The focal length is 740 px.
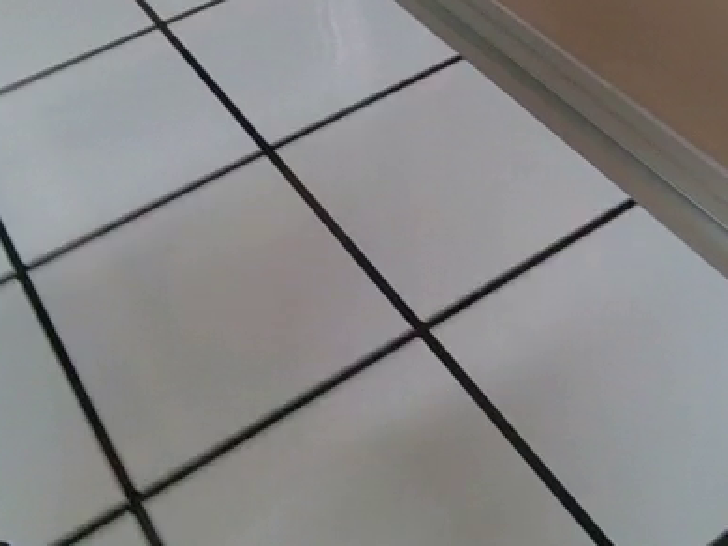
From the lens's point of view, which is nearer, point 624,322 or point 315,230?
point 624,322

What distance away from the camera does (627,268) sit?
249 mm

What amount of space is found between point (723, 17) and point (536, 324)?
140 millimetres

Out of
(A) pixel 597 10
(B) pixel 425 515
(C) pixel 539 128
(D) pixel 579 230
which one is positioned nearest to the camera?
(B) pixel 425 515

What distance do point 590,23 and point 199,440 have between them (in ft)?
0.797

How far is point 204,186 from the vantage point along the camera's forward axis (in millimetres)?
281

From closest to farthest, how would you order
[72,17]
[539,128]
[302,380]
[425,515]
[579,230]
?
[425,515] < [302,380] < [579,230] < [539,128] < [72,17]

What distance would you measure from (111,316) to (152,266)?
0.077ft

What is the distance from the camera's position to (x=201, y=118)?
11.96 inches

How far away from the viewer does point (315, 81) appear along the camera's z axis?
314mm

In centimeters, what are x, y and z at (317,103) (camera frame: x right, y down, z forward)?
(-1.9, -6.9, 30.6)

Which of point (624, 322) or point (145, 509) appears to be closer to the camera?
point (145, 509)

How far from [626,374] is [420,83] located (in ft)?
0.494

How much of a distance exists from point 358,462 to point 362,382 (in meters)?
0.026

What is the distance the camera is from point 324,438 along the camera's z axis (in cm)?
21.7

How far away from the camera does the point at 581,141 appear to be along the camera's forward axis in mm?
286

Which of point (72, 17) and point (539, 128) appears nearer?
point (539, 128)

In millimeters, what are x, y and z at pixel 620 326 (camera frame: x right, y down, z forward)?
(82, 17, 235)

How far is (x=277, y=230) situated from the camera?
266 mm

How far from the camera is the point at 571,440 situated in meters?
0.213

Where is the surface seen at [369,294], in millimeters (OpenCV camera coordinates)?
(2, 7, 247)

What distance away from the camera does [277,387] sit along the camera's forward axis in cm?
22.7

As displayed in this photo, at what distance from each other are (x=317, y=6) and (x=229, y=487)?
0.230 m
